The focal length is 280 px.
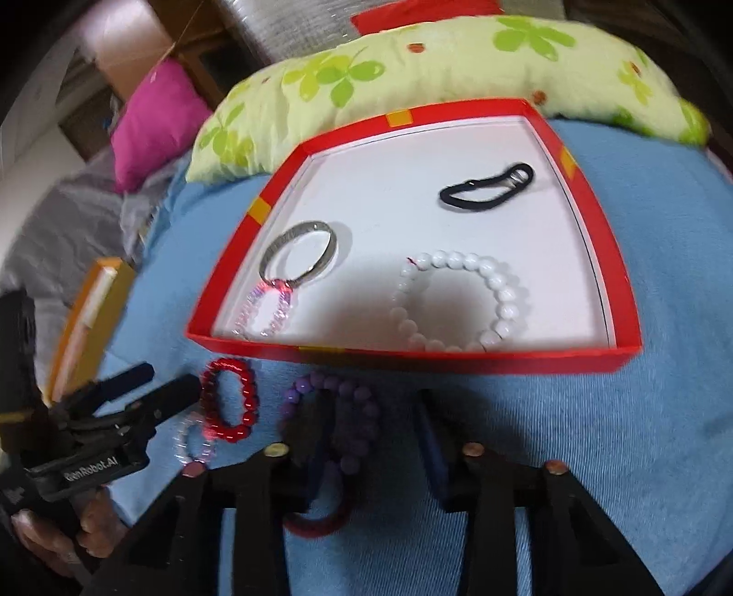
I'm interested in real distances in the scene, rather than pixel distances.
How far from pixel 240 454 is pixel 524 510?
158 mm

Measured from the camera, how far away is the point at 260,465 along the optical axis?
7.0 cm

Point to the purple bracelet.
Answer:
(335, 413)

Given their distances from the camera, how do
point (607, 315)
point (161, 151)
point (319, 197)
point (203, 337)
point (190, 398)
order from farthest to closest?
point (161, 151) → point (319, 197) → point (203, 337) → point (190, 398) → point (607, 315)

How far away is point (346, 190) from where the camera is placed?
230 millimetres

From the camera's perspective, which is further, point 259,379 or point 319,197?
point 319,197

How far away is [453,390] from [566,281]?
0.277ft

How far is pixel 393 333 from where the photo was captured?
14.5 centimetres

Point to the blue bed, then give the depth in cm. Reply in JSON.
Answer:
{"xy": [596, 436], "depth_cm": 8.6}

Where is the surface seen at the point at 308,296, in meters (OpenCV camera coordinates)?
(-0.041, -0.018, 0.181)

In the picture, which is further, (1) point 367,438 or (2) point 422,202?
(2) point 422,202

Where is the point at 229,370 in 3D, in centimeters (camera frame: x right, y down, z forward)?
(-10.2, 3.4, 18.2)

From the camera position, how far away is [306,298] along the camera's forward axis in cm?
18.1

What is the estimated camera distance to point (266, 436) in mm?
146

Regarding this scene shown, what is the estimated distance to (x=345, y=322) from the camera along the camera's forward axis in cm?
16.1

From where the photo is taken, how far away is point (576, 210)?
0.134m

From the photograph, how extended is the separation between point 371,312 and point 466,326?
0.053 m

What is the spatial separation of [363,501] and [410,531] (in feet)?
0.087

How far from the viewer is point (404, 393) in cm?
13.0
